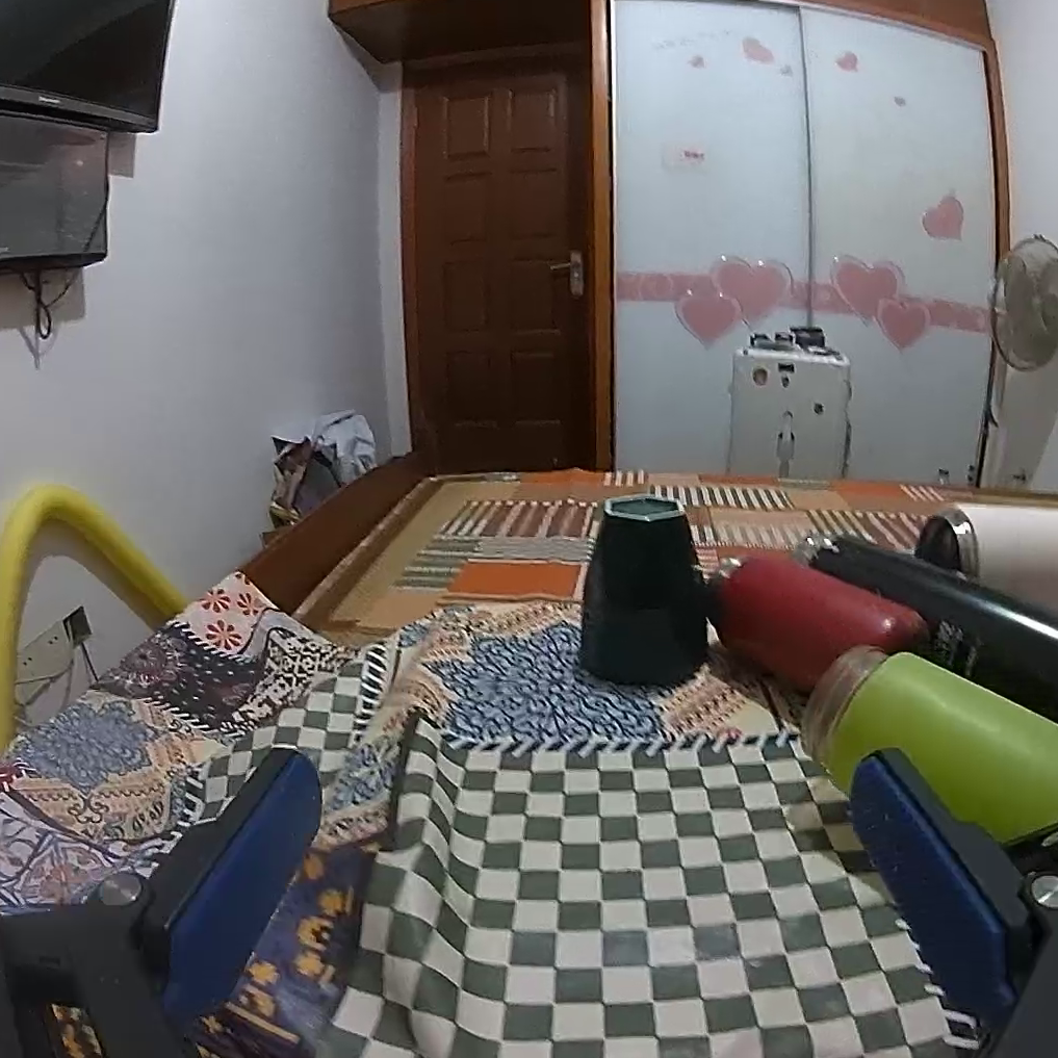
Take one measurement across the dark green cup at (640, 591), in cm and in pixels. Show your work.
Physical size ≈ 6.7 cm
Edge pixels: (583, 587), (709, 596)
Apparent size = √((709 - 583)² + (596 - 587)²) = 126 px
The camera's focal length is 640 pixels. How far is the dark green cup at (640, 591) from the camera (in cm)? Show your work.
Distance from the camera = focal length × physical size / apparent size = 640 × 6.7 / 126 = 34.0 cm
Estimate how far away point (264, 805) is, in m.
0.085
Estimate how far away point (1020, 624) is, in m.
0.254
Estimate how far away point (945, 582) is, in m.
0.296
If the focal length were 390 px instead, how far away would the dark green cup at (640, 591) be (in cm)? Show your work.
Distance from the camera = focal length × physical size / apparent size = 390 × 6.7 / 126 = 20.7 cm
